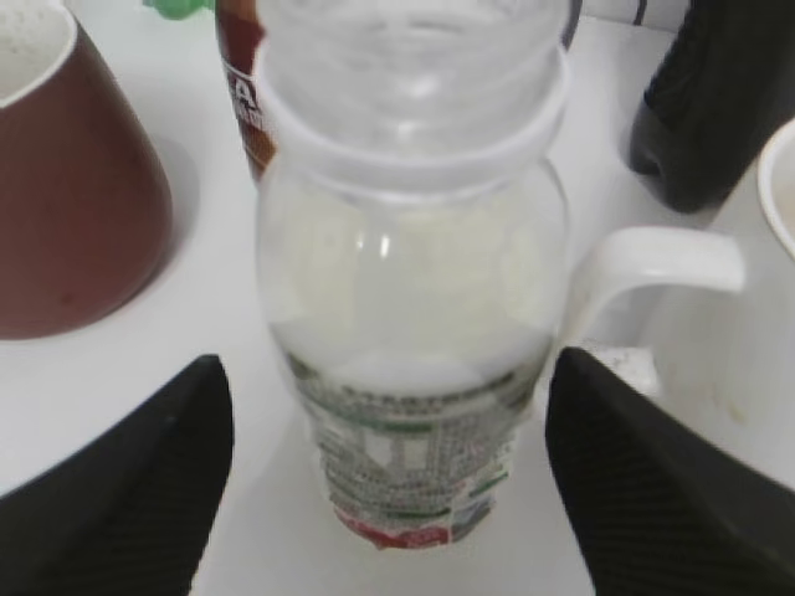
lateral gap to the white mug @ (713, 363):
74 mm right
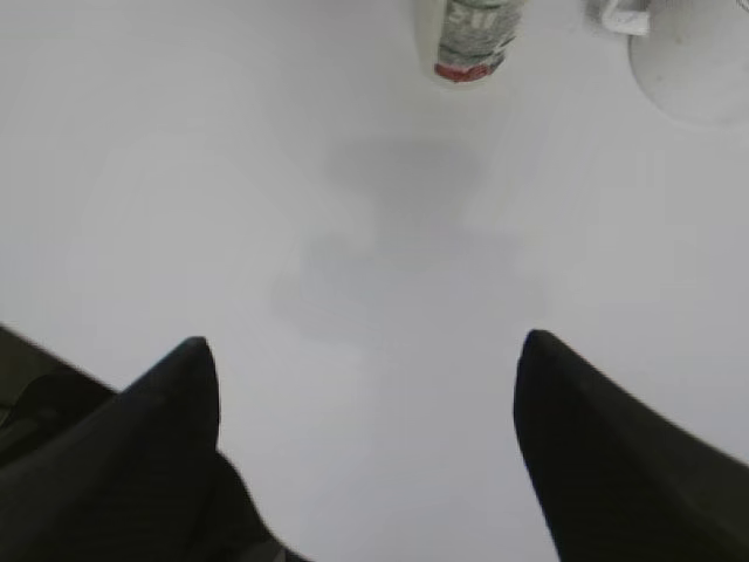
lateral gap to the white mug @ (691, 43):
162 mm right
